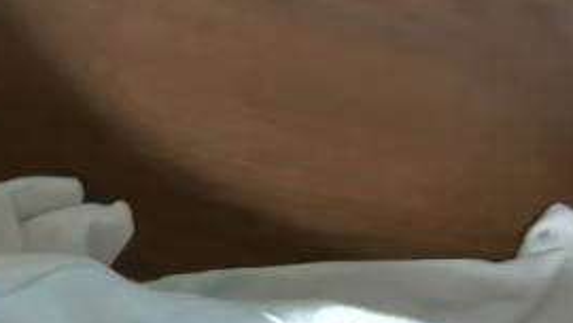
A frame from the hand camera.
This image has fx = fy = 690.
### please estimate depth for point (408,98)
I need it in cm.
50.4cm.

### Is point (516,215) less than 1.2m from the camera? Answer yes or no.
Yes.

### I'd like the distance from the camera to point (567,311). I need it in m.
0.521m.

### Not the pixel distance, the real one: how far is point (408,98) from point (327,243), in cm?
13.5cm.

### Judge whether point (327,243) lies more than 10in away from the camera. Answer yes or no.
Yes.

